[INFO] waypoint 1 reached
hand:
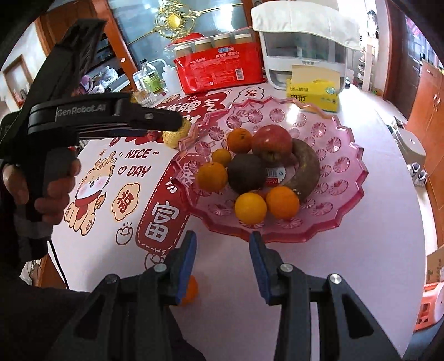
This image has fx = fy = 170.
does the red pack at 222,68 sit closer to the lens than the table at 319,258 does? no
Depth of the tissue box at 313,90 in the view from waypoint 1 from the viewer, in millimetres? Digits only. 309
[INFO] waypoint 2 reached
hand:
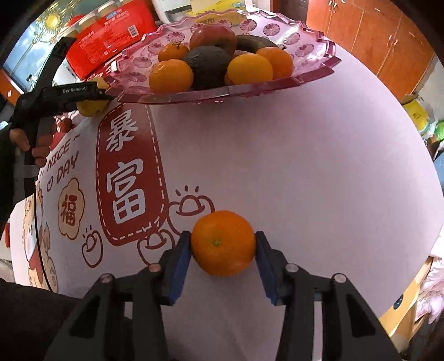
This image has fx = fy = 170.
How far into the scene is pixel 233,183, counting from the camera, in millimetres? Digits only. 146
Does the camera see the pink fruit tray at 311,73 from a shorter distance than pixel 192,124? yes
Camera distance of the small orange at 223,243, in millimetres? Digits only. 98
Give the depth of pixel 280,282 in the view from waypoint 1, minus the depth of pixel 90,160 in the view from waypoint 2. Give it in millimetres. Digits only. -111
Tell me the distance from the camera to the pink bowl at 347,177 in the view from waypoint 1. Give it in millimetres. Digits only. 175
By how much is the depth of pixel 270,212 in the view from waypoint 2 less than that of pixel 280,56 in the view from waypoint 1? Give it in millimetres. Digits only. 197
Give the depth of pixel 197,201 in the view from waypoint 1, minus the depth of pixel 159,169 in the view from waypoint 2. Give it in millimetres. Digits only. 34
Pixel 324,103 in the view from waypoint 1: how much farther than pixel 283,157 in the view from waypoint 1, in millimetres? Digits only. 80
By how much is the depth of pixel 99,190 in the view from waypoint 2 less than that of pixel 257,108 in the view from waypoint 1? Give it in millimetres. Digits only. 131
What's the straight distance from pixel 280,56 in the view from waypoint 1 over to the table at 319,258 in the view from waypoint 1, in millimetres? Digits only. 478
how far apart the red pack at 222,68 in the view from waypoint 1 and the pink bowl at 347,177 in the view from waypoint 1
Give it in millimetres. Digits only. 497
